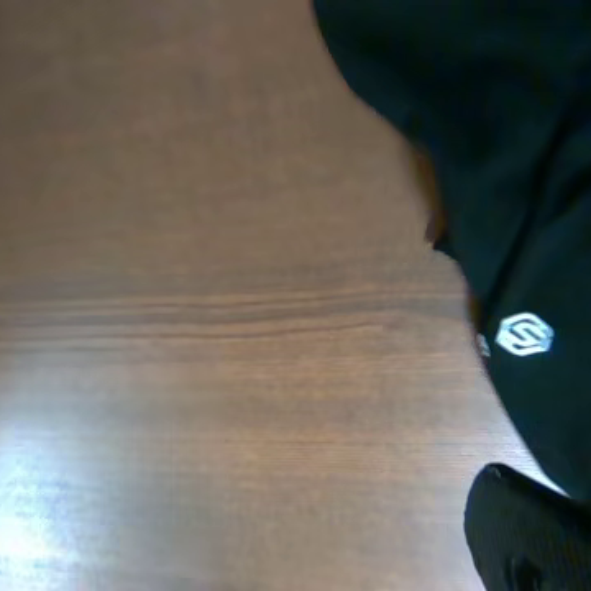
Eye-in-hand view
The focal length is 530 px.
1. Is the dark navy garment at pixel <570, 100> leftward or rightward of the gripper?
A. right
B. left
A
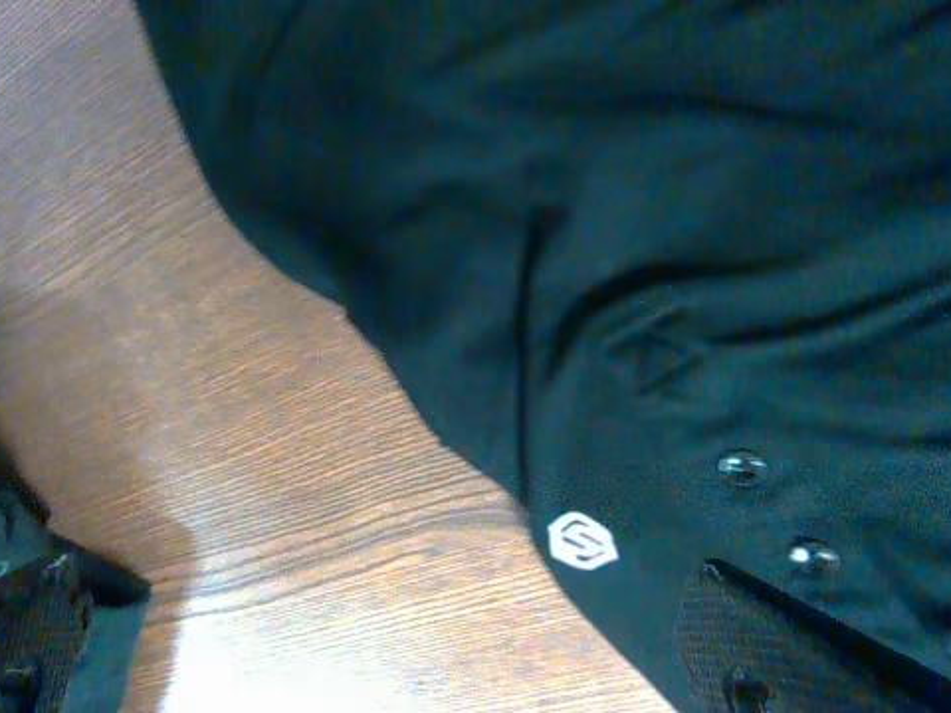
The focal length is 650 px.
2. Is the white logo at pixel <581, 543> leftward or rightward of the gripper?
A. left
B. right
B
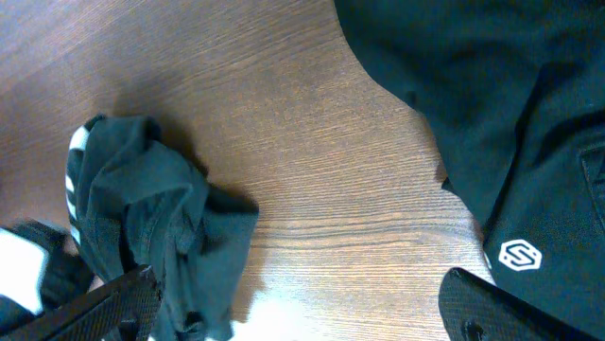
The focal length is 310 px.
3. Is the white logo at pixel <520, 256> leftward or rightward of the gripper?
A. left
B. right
B
